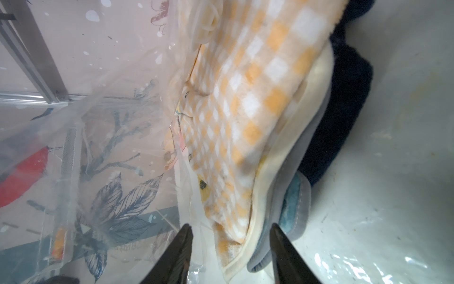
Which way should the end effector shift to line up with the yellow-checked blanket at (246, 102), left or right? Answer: Right
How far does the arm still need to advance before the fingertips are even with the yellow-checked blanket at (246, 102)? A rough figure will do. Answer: Approximately 2 in
